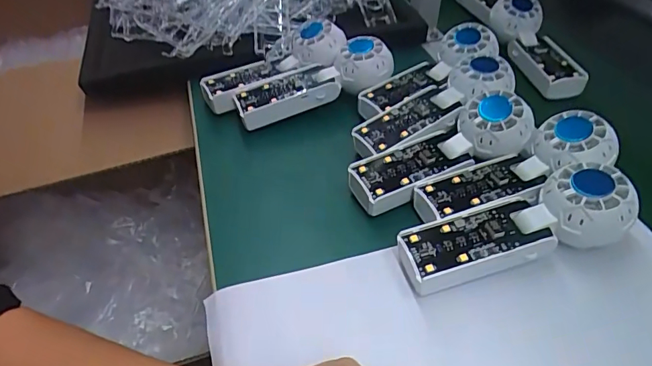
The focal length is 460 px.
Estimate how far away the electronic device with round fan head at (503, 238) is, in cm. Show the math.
Opposite edges: (398, 258), (637, 191)
Actual span ≈ 18.2 cm
Span in pixels = √((637 − 398)² + (258 − 191)²) = 248 px
Distance from the camera = focal length × actual span / span in pixels = 460 × 18.2 / 248 = 33.8 cm
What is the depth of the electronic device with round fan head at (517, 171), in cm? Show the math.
Opposite edges: (417, 214), (612, 126)
Actual span ≈ 17.8 cm
Span in pixels = √((612 − 417)² + (214 − 126)²) = 214 px
Distance from the camera = focal length × actual span / span in pixels = 460 × 17.8 / 214 = 38.3 cm
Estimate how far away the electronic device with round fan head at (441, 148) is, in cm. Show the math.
Opposite edges: (349, 189), (531, 108)
Actual span ≈ 17.4 cm
Span in pixels = √((531 − 349)² + (189 − 108)²) = 199 px
Distance from the camera = focal length × actual span / span in pixels = 460 × 17.4 / 199 = 40.2 cm
